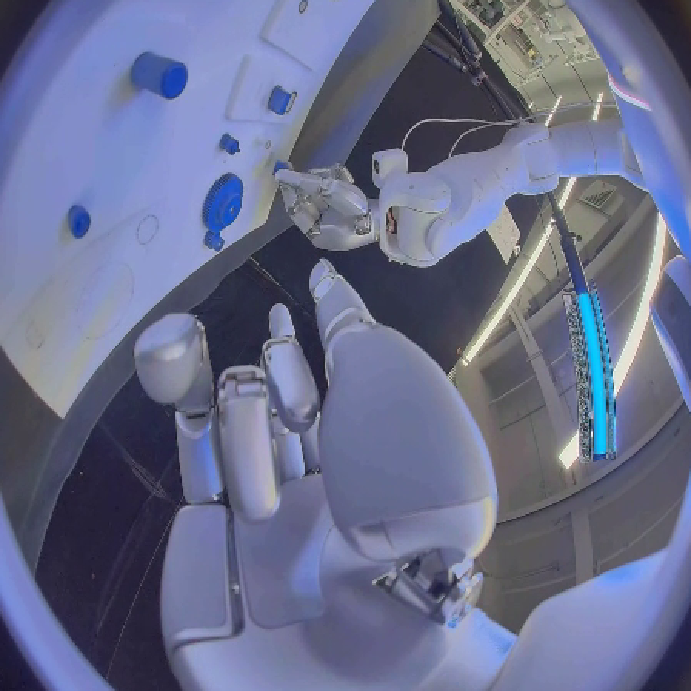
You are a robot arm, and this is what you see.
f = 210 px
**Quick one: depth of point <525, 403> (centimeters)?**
220.7 cm

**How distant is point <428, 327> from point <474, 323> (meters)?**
0.307 m

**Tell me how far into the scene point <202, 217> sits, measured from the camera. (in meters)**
0.187 m

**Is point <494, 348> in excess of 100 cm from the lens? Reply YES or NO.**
YES

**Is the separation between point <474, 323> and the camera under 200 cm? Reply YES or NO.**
YES

